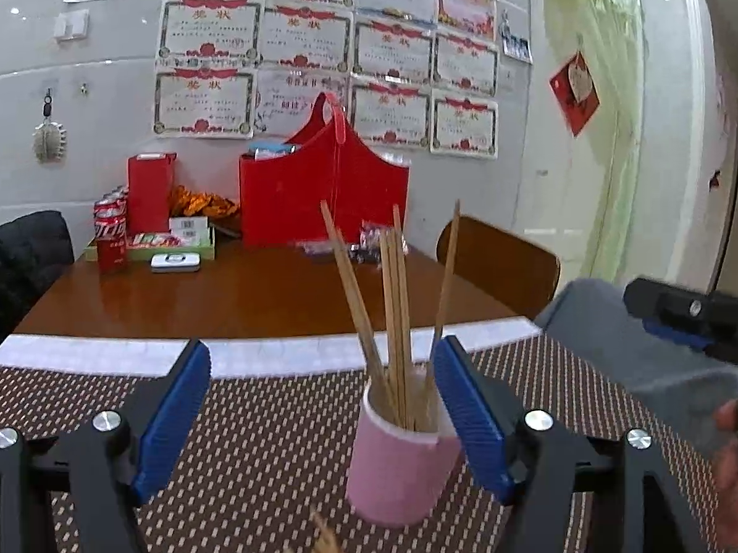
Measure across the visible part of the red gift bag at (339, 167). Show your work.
Real span ≈ 38.9 cm
Endpoints: (239, 171), (400, 165)
Span in pixels = √((400 - 239)² + (171 - 165)²) = 161 px
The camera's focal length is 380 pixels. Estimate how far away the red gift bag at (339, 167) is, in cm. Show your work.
Distance = focal length × real span / span in pixels = 380 × 38.9 / 161 = 91.8 cm
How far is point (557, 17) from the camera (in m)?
1.20
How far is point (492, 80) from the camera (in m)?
1.13
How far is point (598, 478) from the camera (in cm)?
5.5
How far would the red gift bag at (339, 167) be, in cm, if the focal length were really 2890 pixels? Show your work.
Distance = focal length × real span / span in pixels = 2890 × 38.9 / 161 = 698.3 cm
